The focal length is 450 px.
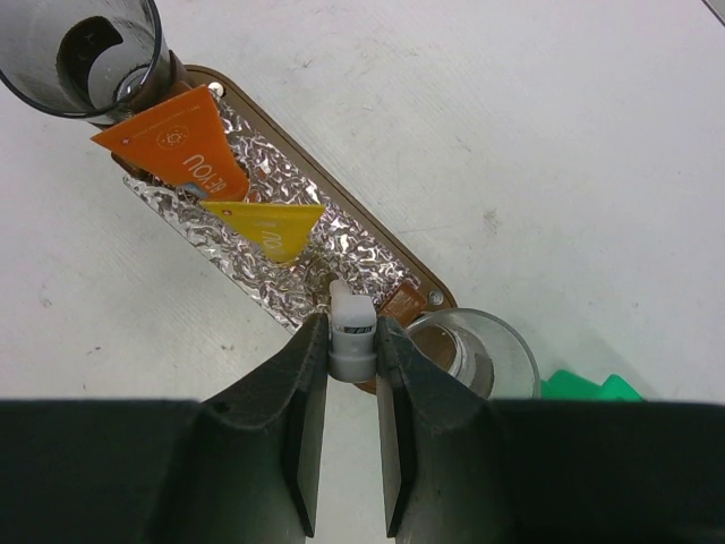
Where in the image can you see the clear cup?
(476, 356)

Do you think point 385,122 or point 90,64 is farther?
point 385,122

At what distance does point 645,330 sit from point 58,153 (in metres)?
0.497

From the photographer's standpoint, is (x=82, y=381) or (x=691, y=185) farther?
(x=691, y=185)

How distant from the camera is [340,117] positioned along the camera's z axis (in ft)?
1.168

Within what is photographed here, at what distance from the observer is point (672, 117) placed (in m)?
0.370

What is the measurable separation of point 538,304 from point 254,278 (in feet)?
0.770

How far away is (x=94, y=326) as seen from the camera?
1.141 ft

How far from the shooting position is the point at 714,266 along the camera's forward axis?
37.3 centimetres

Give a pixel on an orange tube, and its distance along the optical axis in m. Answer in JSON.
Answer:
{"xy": [186, 153], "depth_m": 0.197}

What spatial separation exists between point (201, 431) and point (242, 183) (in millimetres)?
232

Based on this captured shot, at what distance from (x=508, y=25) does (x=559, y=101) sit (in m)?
0.075

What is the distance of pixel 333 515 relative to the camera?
35.8 cm

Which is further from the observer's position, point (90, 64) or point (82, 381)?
point (82, 381)

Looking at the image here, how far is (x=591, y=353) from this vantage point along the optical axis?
368 mm

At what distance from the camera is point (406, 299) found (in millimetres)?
254

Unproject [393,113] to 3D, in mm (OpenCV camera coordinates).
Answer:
(27, -126, 358)

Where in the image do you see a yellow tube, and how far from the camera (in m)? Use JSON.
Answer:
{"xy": [272, 226], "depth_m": 0.191}

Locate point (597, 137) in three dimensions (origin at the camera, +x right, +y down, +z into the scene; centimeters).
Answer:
(19.7, -11.0, 36.7)

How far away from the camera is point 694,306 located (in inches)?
14.67

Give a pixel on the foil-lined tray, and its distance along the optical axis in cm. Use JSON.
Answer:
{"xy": [341, 243], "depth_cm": 26.3}
